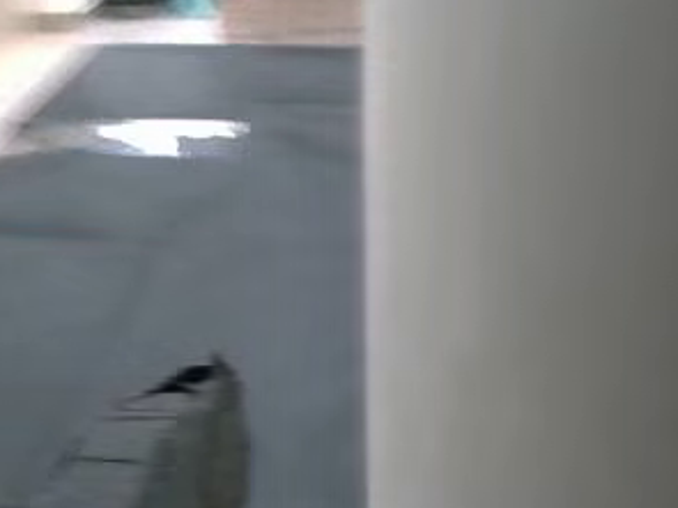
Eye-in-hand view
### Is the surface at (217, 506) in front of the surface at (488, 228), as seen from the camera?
No.

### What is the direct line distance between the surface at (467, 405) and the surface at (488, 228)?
About 1.2 cm.

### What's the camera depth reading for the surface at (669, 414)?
About 5.1 cm.

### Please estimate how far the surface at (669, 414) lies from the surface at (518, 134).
About 1.8 cm.

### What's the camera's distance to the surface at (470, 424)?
About 5.9 cm.

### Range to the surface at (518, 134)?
About 5.2 cm.

